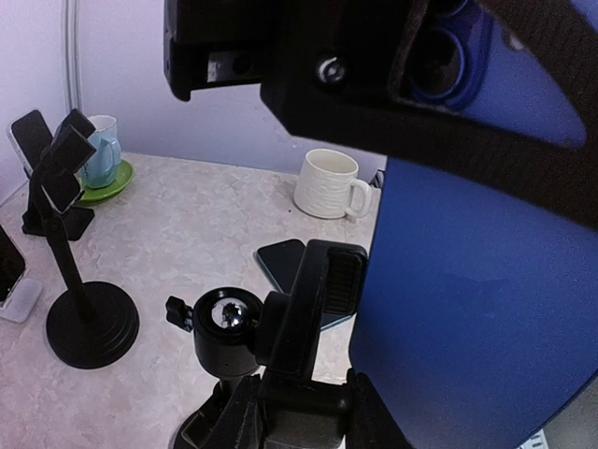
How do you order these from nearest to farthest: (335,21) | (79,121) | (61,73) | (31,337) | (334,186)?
1. (335,21)
2. (79,121)
3. (31,337)
4. (334,186)
5. (61,73)

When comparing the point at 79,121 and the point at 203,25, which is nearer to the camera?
the point at 203,25

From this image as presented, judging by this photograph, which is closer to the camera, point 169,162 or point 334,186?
point 334,186

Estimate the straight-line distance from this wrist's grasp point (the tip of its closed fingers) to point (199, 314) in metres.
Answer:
0.044

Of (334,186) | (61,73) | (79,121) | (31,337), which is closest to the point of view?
(79,121)

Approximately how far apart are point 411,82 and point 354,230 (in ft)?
1.586

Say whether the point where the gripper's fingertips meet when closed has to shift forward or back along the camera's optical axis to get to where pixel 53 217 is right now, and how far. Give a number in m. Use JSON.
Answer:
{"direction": "forward", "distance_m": 0.124}

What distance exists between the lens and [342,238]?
51.5cm

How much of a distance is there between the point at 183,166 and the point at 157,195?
0.115m

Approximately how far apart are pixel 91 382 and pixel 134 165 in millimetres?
451

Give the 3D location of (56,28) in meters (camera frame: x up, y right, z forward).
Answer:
(0.416, -0.516, 0.476)

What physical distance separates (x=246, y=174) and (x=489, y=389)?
0.598 meters

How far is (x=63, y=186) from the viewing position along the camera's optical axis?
38.5 cm

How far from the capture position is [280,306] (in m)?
0.102

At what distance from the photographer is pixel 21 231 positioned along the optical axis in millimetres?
387

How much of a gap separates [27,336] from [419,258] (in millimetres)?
404

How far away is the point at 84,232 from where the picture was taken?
0.418 meters

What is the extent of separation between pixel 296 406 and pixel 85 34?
2.644ft

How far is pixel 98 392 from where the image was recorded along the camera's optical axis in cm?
25.0

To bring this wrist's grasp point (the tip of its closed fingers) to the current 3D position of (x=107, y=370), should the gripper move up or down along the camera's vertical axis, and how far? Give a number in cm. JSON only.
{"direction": "down", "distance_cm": 9.6}

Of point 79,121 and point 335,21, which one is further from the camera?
point 79,121

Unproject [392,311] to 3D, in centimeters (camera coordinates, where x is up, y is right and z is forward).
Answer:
(-2.6, 2.8, 9.5)

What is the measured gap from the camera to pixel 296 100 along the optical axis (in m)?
0.070

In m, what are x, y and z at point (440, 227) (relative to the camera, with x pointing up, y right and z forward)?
(-0.001, 0.033, 0.073)

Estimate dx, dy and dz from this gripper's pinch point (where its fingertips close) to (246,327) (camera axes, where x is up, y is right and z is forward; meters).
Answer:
(0.016, -0.020, 0.014)

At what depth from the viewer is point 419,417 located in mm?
89

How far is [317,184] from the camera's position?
517mm
